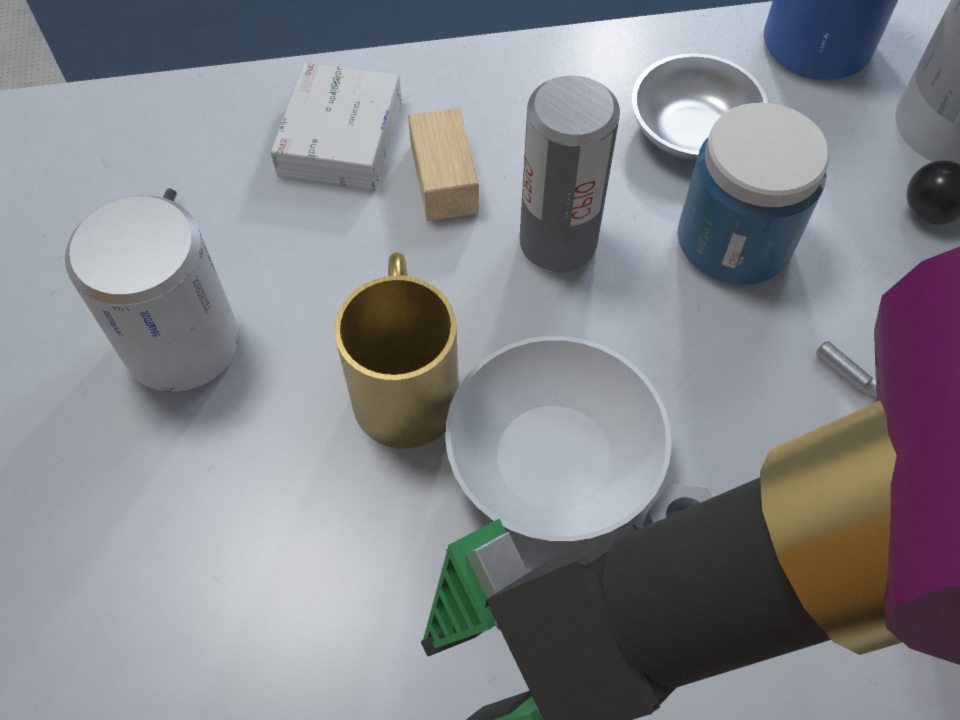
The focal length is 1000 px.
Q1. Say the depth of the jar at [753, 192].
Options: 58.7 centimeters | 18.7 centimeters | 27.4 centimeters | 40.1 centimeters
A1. 58.7 centimeters

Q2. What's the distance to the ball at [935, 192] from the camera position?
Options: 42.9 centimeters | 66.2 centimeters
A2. 66.2 centimeters

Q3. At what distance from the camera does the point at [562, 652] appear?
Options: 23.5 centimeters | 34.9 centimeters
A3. 34.9 centimeters

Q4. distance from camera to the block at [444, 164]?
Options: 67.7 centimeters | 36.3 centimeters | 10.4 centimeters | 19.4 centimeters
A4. 67.7 centimeters

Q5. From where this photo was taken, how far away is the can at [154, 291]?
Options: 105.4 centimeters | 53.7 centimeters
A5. 53.7 centimeters

